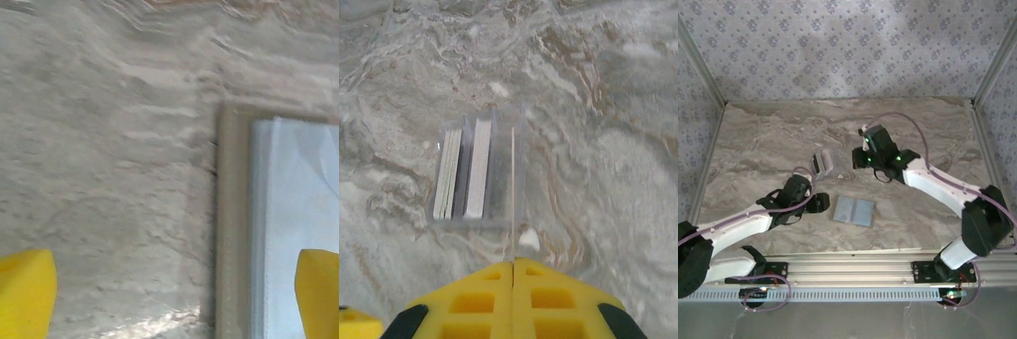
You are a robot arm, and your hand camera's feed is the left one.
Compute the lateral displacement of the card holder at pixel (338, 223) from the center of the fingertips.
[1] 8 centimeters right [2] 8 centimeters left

1

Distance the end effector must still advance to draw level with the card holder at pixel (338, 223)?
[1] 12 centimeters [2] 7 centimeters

2

